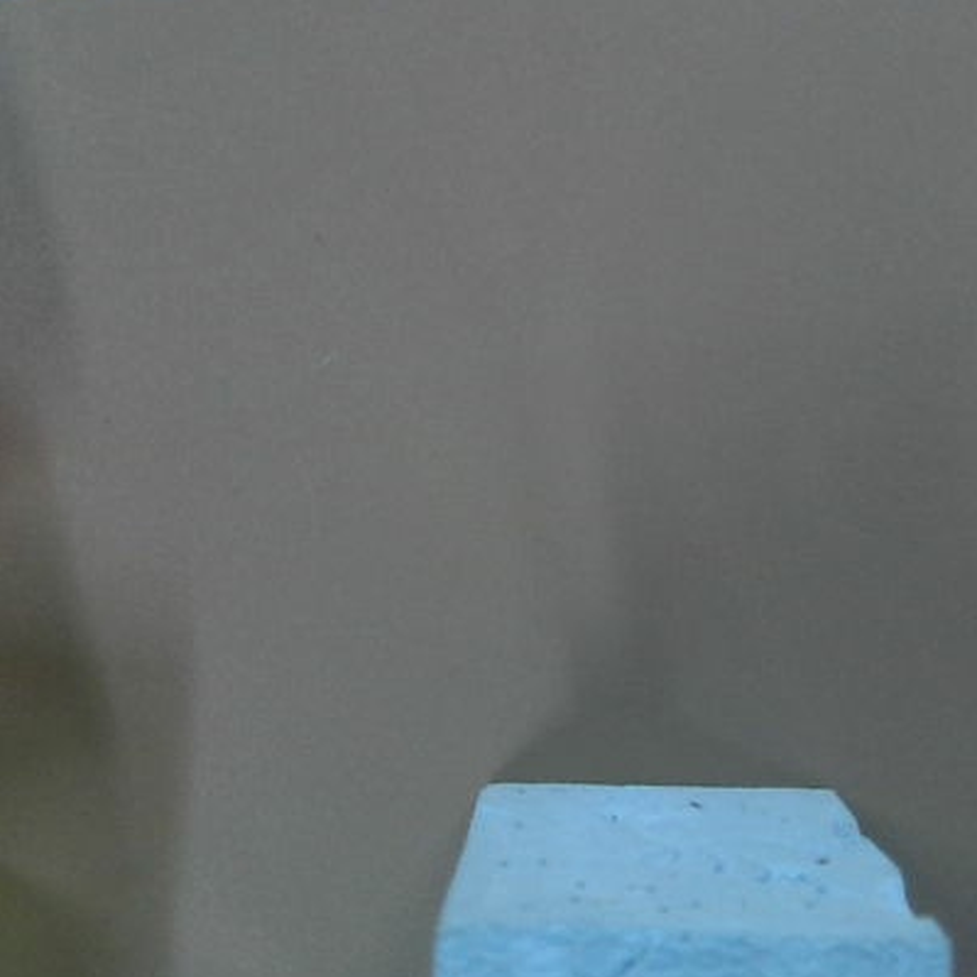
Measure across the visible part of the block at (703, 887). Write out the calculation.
Real size: about 5.9 cm
Opposite edges: (451, 887), (902, 887)
Size in pixels = 902 - 451 = 451 px
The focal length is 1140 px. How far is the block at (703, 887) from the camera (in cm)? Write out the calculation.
Depth = focal length * real size / size in pixels = 1140 * 5.9 / 451 = 14.9 cm
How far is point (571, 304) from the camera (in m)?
0.200
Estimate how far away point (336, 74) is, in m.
0.204
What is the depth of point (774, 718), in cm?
19.4
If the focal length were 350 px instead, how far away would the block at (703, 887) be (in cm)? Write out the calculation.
Depth = focal length * real size / size in pixels = 350 * 5.9 / 451 = 4.6 cm
